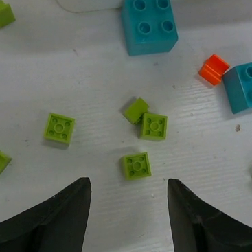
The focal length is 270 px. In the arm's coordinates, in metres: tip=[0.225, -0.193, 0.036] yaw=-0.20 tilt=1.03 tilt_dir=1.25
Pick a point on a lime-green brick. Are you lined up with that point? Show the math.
Lime-green brick: at (136, 165)
Where the gripper would land if lowered straight down: (124, 185)
Error right in the image ≈ 0.007 m
Error up in the image ≈ 0.013 m
Image right, in the arm's axes = (cos(yaw), sin(yaw)) = (cos(-0.20), sin(-0.20)) = (0.980, -0.199)
Image up, in the arm's axes = (-sin(yaw), cos(yaw)) = (0.199, 0.980)
Move = error right × image right + error up × image up = 0.007 × (0.980, -0.199) + 0.013 × (0.199, 0.980) = (0.009, 0.011) m
Target = tip + move = (0.225, -0.193) + (0.009, 0.011) = (0.234, -0.182) m
Distance to move = √(0.009² + 0.011²) = 0.014 m
Lined up (within 0.02 m)? 0.014 < 0.02, so yes
